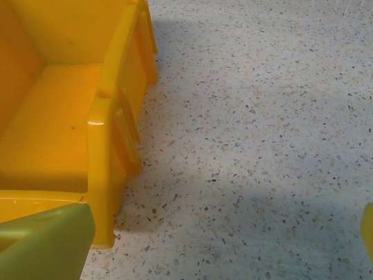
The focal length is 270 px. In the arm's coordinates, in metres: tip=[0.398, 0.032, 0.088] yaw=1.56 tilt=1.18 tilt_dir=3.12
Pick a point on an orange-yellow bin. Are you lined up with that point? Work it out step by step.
Orange-yellow bin: pixel (70, 100)
Where the gripper would land, going straight down: (221, 269)
Gap right in the picture ~ -0.128 m
Gap up in the picture ~ 0.125 m
Picture right, in the arm's axes = (cos(yaw), sin(yaw)) = (cos(1.56), sin(1.56)) = (0.011, 1.000)
Picture up, in the arm's axes = (-sin(yaw), cos(yaw)) = (-1.000, 0.011)
Move = gap right * picture right + gap up * picture up = -0.128 * (0.011, 1.000) + 0.125 * (-1.000, 0.011) = (-0.126, -0.127) m
Goal = tip + move = (0.398, 0.032) + (-0.126, -0.127) = (0.272, -0.095) m
Length of the move = sqrt((-0.126)**2 + (-0.127)**2) = 0.179 m
Lined up (within 0.02 m)? 0.179 >= 0.02, so no
